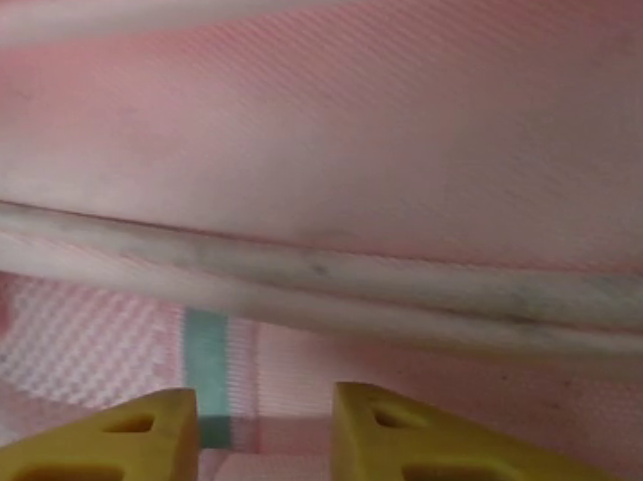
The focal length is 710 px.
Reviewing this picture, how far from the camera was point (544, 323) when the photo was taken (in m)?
0.088

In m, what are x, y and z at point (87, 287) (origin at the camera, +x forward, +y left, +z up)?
(0.117, 0.039, -0.008)

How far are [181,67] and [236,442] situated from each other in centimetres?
5.9

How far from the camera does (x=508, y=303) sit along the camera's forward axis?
0.088 meters

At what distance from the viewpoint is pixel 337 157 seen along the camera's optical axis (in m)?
0.094

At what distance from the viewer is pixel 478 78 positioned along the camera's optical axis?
0.087m

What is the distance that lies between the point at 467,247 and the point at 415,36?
0.027m

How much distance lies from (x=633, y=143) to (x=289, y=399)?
0.197ft

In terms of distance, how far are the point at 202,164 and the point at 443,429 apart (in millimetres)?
48

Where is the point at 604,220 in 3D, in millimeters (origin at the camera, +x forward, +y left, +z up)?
(85, -33, 3)

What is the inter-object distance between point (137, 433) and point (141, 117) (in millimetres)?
47

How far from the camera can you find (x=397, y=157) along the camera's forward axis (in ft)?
0.300

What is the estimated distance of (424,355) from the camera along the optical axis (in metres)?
0.101

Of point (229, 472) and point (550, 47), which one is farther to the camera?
point (229, 472)

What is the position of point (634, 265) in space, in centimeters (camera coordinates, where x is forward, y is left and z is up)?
(8.4, -3.6, -0.3)

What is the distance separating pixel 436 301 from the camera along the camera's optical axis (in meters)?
0.091

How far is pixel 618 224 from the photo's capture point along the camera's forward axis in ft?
0.278

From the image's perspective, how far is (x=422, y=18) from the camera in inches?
3.40

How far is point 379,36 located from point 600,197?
0.108 ft
